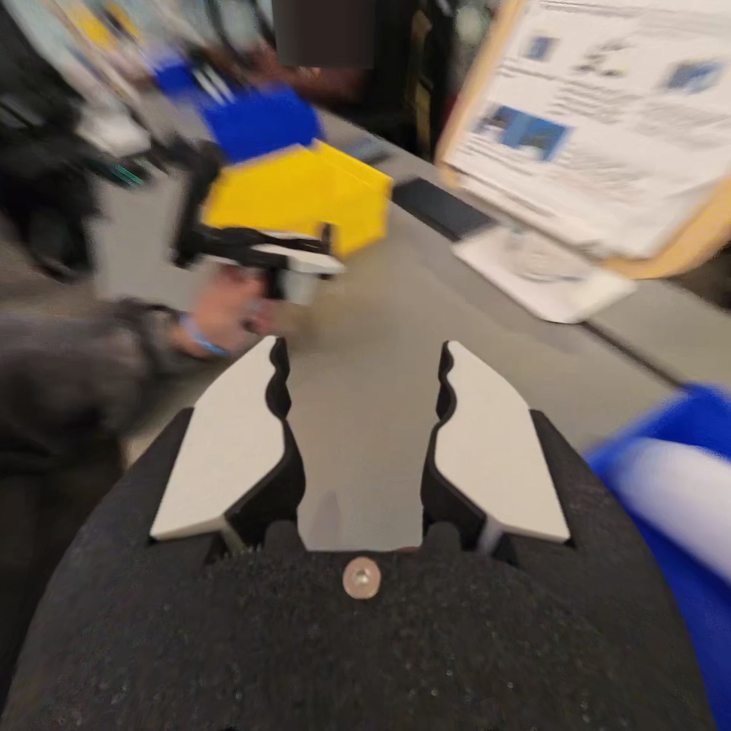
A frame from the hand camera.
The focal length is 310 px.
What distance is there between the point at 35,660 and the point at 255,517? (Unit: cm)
Around 3.3 centimetres, point to point.
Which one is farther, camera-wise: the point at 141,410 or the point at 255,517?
The point at 141,410 is deeper.
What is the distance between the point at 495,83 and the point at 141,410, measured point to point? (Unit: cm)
Roughly 60.2 centimetres.
